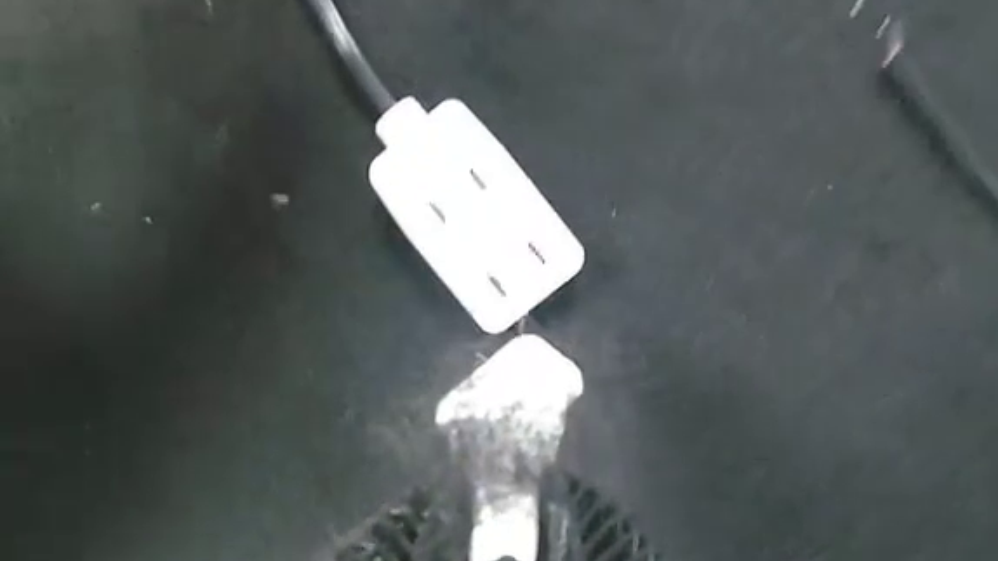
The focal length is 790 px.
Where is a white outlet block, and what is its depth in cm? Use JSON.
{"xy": [473, 212], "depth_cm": 18.7}
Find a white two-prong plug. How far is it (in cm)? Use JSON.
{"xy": [508, 421], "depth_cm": 11.5}
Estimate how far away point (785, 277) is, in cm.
20.6
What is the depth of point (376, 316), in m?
0.202
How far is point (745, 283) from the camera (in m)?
0.206
